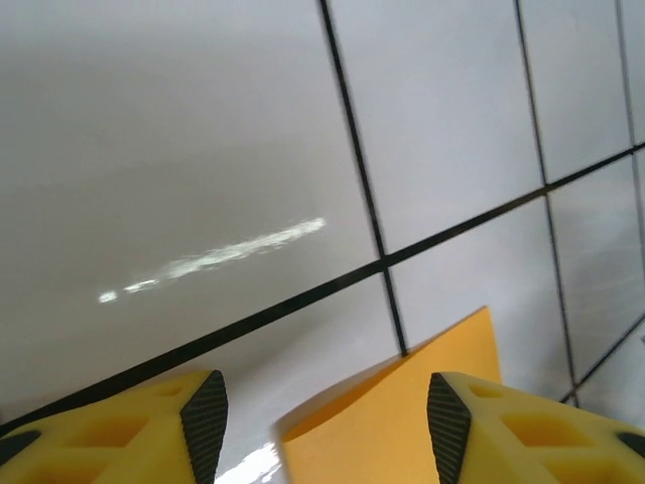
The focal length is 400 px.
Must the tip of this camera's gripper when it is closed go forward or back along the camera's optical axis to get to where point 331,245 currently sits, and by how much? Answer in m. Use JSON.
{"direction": "forward", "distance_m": 0.019}

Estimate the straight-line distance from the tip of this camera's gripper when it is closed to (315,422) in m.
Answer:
0.023

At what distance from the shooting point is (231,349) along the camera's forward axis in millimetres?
97

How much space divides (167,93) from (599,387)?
0.793 ft

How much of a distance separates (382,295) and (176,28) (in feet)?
0.293

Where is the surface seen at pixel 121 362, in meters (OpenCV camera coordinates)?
(-0.042, 0.025, 0.084)

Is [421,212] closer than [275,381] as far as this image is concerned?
No

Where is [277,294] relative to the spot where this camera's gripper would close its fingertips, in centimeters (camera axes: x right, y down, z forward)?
(-1.3, -2.1, 1.0)

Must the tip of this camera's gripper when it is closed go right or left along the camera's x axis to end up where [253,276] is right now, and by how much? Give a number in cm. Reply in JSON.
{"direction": "left", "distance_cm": 1.8}

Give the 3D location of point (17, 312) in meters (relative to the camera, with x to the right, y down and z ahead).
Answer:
(-0.057, 0.013, 0.074)

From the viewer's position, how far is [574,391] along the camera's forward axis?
193mm

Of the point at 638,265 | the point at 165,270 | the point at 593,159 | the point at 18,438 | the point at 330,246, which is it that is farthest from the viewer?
the point at 638,265

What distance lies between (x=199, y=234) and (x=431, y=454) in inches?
4.31

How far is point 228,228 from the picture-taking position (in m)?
0.096

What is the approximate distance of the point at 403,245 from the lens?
0.420ft

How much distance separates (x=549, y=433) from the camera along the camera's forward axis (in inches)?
2.72

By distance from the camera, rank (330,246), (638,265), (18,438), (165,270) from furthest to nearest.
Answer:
1. (638,265)
2. (330,246)
3. (165,270)
4. (18,438)

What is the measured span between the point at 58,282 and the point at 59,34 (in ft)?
0.158

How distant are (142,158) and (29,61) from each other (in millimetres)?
26

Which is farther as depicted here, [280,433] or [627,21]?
[627,21]

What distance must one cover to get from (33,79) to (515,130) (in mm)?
160

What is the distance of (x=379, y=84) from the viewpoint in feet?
0.398

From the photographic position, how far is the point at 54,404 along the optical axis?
0.254 ft

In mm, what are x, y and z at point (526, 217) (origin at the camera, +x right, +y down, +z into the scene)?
(87, -11, 167)

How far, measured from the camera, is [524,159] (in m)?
0.165

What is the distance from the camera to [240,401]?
0.098 metres
